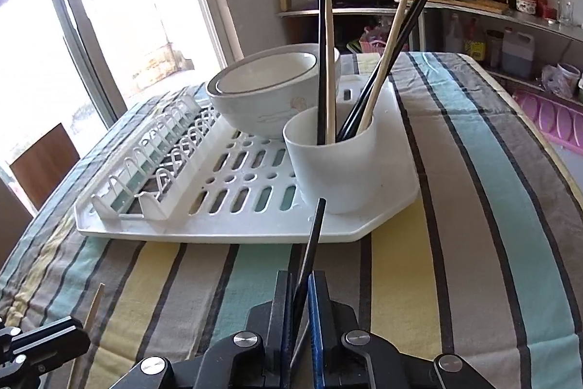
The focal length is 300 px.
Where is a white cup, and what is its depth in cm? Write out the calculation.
Pixel: (338, 172)
Edges: (291, 162), (375, 157)
Apparent size = sqrt((375 - 291)**2 + (162 - 157)**2) = 84 px
True size ~ 5.9 cm
Distance = focal length * true size / apparent size = 300 * 5.9 / 84 = 21.1 cm
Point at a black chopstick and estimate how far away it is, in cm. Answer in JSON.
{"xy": [408, 25], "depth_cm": 17.8}
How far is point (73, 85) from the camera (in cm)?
91.9
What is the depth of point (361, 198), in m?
0.217
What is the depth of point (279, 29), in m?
1.373
